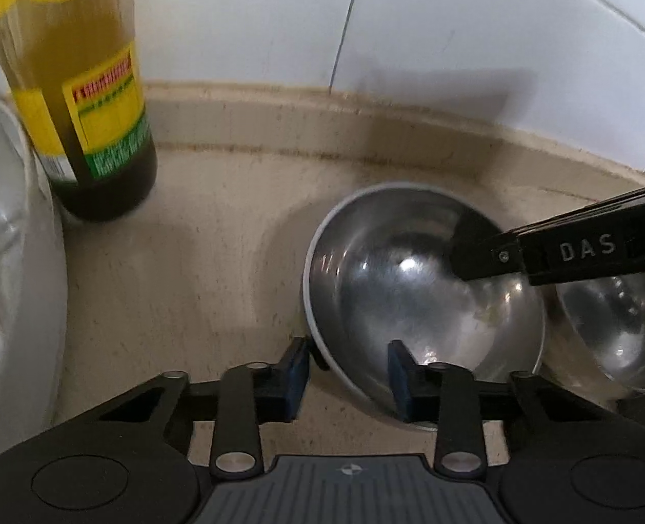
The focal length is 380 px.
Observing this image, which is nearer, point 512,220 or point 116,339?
point 116,339

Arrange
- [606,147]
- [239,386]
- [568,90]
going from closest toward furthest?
[239,386] < [568,90] < [606,147]

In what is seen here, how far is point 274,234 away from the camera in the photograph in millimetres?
221

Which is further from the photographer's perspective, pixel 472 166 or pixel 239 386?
pixel 472 166

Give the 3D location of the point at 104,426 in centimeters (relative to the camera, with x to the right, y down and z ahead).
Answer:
(-4.6, 3.4, 6.6)

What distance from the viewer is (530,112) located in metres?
0.239

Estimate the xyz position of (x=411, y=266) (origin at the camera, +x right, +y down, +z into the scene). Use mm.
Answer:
(44, 2, 186)

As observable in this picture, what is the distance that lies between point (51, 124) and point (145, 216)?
88mm

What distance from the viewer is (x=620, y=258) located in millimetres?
85

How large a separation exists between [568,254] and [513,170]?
195 millimetres

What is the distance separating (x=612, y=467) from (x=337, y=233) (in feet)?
0.459

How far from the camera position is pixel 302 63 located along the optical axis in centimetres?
21.1

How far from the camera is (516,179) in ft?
0.920

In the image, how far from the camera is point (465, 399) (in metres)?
0.081

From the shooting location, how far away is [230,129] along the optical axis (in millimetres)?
235

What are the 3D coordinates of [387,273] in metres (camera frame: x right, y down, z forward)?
(0.032, 0.006, 0.184)

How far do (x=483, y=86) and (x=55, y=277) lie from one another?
0.279m

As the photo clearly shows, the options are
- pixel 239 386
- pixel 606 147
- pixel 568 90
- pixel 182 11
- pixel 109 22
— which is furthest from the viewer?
pixel 606 147

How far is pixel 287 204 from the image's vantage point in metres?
0.234

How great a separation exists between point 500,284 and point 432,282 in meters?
0.035

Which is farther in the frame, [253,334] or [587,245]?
[253,334]

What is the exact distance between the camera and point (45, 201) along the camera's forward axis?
156 mm

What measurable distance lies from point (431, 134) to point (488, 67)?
0.202ft
